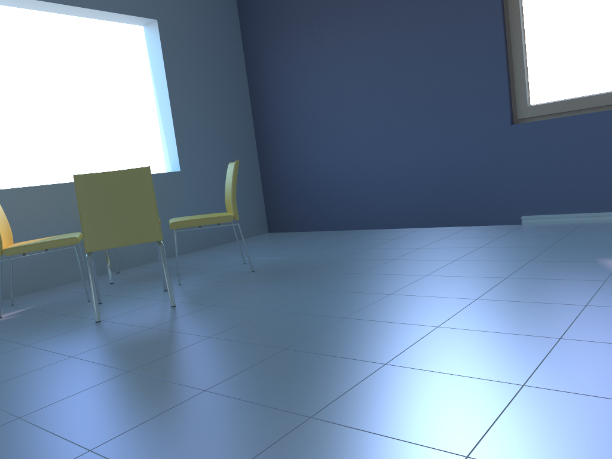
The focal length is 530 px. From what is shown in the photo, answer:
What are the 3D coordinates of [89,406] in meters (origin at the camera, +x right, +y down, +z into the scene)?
(-0.62, 0.50, 1.51)

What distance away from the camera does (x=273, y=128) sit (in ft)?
16.8

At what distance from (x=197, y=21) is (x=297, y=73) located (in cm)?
100

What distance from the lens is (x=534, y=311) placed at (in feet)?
6.05

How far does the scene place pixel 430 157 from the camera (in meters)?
4.16

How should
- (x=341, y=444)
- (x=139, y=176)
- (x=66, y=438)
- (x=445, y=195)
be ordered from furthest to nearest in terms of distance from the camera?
(x=445, y=195) → (x=139, y=176) → (x=66, y=438) → (x=341, y=444)

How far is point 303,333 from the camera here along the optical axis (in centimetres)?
193

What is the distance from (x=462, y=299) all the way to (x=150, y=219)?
150cm

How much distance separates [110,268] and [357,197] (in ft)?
7.05

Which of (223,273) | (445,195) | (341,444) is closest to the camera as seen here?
(341,444)

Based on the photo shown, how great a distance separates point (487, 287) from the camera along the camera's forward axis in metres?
2.23

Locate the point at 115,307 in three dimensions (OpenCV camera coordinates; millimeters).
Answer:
(-1004, 410, 2786)

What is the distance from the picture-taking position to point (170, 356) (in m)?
1.86

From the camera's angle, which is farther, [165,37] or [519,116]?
[165,37]

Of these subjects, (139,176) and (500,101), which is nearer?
(139,176)

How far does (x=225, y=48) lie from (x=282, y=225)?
1.77 metres

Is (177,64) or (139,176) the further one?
(177,64)

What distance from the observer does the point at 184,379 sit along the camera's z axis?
1627mm

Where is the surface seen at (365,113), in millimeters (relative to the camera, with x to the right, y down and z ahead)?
(500, -977, 4453)

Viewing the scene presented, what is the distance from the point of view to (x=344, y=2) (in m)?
4.40

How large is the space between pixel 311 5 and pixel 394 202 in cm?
187

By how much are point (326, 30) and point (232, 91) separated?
108cm

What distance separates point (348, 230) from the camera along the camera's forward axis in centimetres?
476
